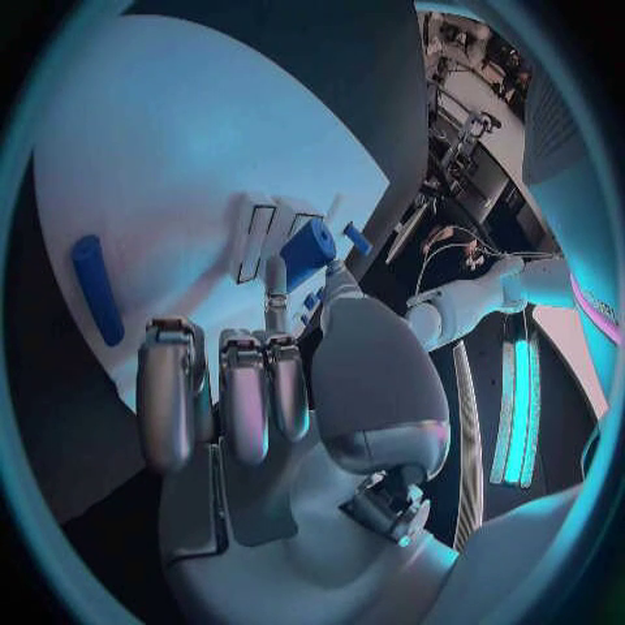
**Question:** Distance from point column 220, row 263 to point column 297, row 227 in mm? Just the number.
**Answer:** 62

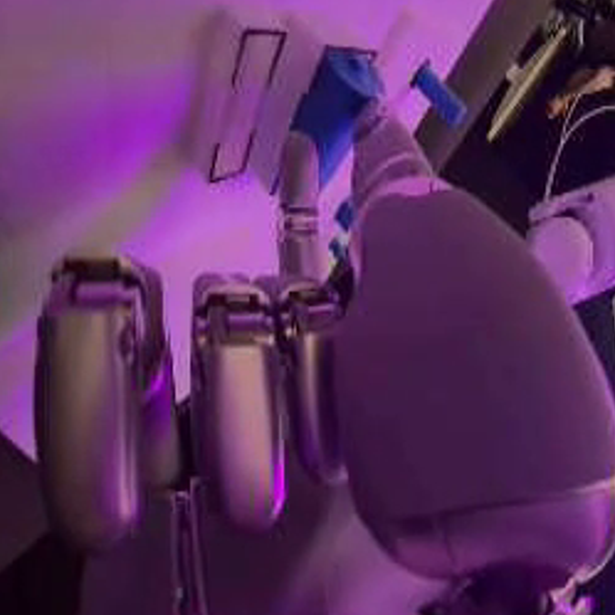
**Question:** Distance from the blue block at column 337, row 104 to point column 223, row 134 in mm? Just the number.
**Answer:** 44

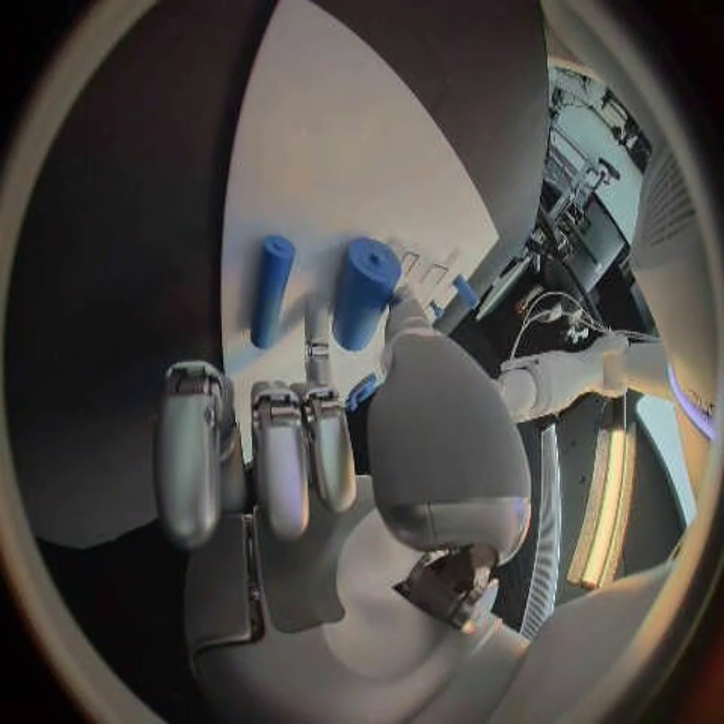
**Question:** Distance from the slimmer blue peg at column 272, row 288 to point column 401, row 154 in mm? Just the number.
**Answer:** 86

